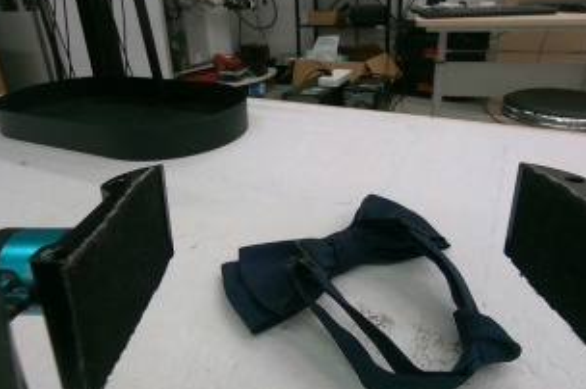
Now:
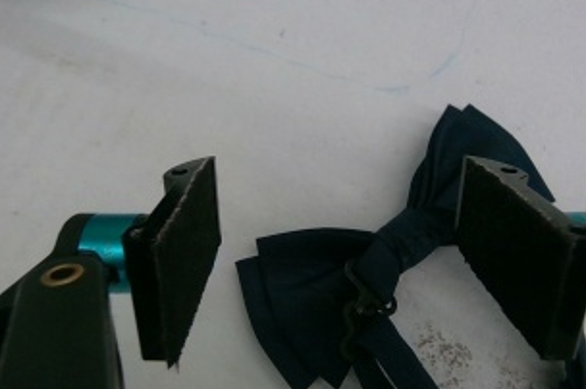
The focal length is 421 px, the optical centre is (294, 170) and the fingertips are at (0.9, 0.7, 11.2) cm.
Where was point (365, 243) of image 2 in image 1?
[314, 241]
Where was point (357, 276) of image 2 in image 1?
[303, 247]
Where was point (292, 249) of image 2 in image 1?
[264, 251]
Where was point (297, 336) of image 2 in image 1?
[260, 294]
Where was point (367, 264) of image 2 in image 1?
[311, 244]
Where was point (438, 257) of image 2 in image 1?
[368, 271]
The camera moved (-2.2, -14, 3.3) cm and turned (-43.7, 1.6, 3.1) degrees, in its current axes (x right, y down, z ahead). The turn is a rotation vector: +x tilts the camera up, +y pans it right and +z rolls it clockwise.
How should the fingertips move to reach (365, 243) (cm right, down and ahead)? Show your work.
Match in image 1: (314, 241)
Lens distortion: small
Without the rotation = (314, 241) rotated by (43.7, -1.6, -3.1) degrees = (299, -116)
Shift in y = -116 - 243 = -359 px
Pixels from centre = -116 - 170 = -286 px
Depth = (focal length · move down - pixels from centre · move ahead) / shift = (421 · (-14) - (-286) · 3.3) / (-359) = (-5894 - (-943.8)) / (-359) = -4950.2 / (-359) = 13.8 cm
Right of the camera = (x - centre x) · depth / focal length = (365 - 294) · 13.8 / 421 = 2.3 cm
Down from the camera = (y - centre y) · depth / focal length = (243 - 170) · 13.8 / 421 = 2.4 cm
Offset = (right, down, depth) - fingertips = (2.3, 2.4, 13.8) - (0.9, 0.7, 11.2) = (1.4, 1.7, 2.6) cm
If I closed now, would that point be between the fingertips? no
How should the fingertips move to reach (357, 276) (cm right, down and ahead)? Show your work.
Match in image 1: (303, 247)
Lens distortion: small
Without the rotation = (303, 247) rotated by (43.7, -1.6, -3.1) degrees = (286, -107)
Shift in y = -107 - 276 = -383 px
Pixels from centre = -107 - 170 = -277 px
Depth = (focal length · move down - pixels from centre · move ahead) / shift = (421 · (-14) - (-277) · 3.3) / (-383) = (-5894 - (-914.1)) / (-383) = -4979.9 / (-383) = 13.0 cm
Right of the camera = (x - centre x) · depth / focal length = (357 - 294) · 13.0 / 421 = 1.9 cm
Down from the camera = (y - centre y) · depth / focal length = (276 - 170) · 13.0 / 421 = 3.3 cm
Offset = (right, down, depth) - fingertips = (1.9, 3.3, 13.0) - (0.9, 0.7, 11.2) = (1.0, 2.6, 1.8) cm
If I closed now, would that point be between the fingertips? no
